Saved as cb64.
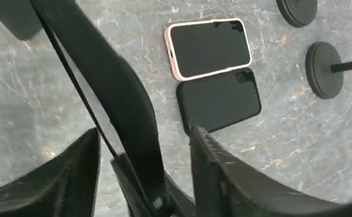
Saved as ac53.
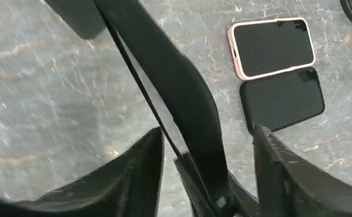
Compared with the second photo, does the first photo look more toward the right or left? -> right
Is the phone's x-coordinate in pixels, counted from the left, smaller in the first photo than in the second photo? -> yes
